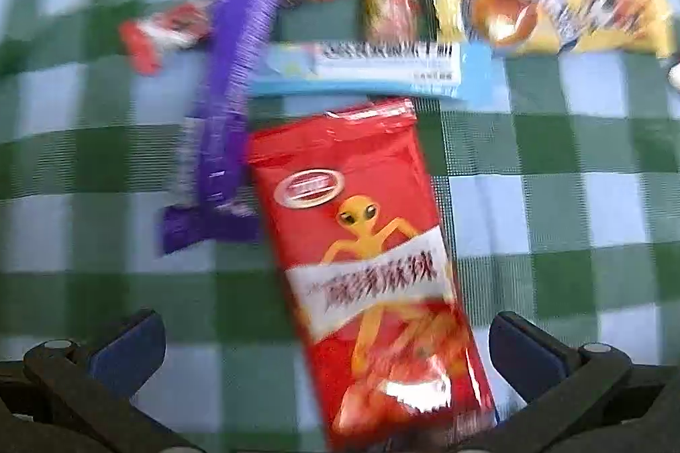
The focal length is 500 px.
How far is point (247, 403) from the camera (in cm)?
15.6
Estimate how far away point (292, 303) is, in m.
0.162
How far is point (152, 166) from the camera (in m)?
0.174
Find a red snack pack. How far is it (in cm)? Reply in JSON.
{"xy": [342, 183], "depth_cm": 16.7}
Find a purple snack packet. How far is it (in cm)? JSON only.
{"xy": [208, 210], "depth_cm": 16.9}
